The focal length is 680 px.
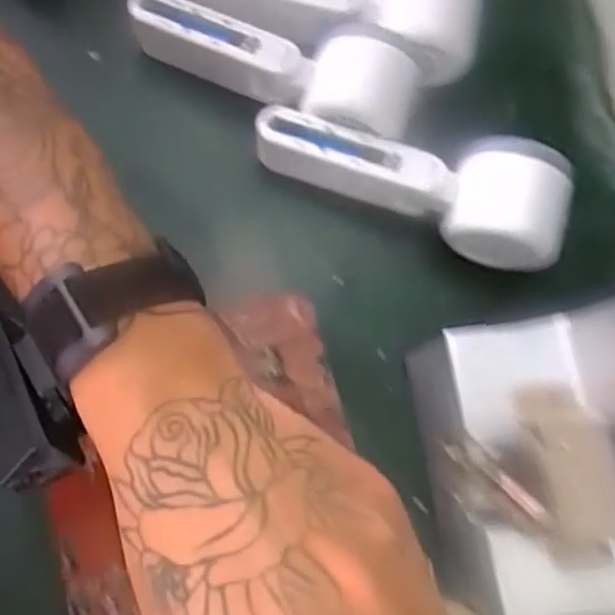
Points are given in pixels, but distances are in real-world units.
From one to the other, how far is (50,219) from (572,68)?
1.098ft

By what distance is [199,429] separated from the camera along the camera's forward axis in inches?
8.95

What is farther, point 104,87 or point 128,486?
point 104,87

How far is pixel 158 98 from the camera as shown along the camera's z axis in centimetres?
43.6

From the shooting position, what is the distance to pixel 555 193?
364mm

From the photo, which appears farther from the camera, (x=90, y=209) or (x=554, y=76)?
(x=554, y=76)

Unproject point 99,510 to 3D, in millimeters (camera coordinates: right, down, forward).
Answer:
(-97, 94, 314)

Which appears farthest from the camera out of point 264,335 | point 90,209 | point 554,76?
point 554,76

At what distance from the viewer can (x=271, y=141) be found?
0.373 m

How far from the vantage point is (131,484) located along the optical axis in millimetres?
225

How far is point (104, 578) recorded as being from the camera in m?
0.310

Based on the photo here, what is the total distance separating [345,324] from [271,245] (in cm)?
7.1

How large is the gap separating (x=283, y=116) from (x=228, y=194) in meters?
0.086

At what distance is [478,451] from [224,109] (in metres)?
0.247

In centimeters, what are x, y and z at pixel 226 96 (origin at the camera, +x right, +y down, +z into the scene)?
(-5.0, -12.9, 41.0)

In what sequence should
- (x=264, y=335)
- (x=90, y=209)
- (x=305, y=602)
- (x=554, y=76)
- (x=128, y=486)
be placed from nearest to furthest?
1. (x=305, y=602)
2. (x=128, y=486)
3. (x=90, y=209)
4. (x=264, y=335)
5. (x=554, y=76)

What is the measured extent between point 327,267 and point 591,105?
18.5 centimetres

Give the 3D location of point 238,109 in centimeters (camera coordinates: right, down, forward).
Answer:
(-4.3, -12.2, 41.1)

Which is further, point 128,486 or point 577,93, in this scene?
point 577,93

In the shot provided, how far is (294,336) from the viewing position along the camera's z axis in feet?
1.128

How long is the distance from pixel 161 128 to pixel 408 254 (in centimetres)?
18.3

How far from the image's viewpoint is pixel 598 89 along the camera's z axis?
431 millimetres

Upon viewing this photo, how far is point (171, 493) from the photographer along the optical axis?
21.8 centimetres
